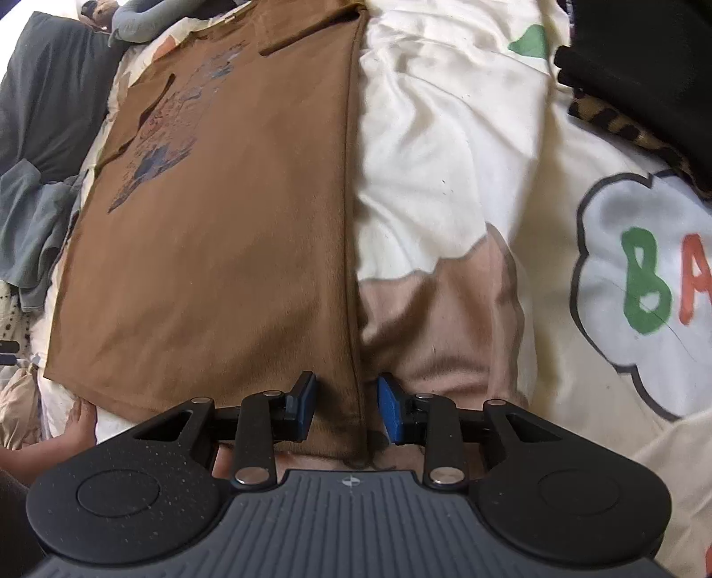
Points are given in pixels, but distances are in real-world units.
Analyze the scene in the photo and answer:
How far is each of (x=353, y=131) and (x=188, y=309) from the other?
0.165m

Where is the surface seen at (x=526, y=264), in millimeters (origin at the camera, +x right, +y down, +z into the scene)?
(75, -14, 126)

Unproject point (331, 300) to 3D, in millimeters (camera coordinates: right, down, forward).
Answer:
(-9, 2, 160)

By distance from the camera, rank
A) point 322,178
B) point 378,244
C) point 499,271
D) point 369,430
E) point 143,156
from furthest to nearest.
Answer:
point 143,156 → point 322,178 → point 378,244 → point 369,430 → point 499,271

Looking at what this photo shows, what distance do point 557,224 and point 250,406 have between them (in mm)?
140

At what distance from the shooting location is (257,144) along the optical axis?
230 mm

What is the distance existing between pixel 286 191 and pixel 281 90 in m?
0.127

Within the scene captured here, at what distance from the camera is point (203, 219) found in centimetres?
23.4

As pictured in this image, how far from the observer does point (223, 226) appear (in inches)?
8.59

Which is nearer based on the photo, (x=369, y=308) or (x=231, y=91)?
(x=369, y=308)

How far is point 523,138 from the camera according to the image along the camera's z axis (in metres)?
0.123

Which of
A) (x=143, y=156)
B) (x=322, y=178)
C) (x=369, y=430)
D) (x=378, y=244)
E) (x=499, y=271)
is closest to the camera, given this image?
(x=499, y=271)

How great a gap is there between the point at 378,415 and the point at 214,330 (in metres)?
0.120

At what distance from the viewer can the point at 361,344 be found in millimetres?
152

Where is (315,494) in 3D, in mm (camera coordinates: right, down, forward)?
(-7, 37, 53)

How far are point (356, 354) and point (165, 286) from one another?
0.177 meters

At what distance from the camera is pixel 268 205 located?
0.202 metres

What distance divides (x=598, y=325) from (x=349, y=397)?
115mm

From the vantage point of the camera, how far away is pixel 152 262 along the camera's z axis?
0.258 m

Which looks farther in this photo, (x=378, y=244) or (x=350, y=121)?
(x=350, y=121)

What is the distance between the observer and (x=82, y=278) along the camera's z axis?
1.209 ft

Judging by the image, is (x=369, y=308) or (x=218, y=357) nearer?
(x=369, y=308)

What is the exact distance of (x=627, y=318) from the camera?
0.103 metres
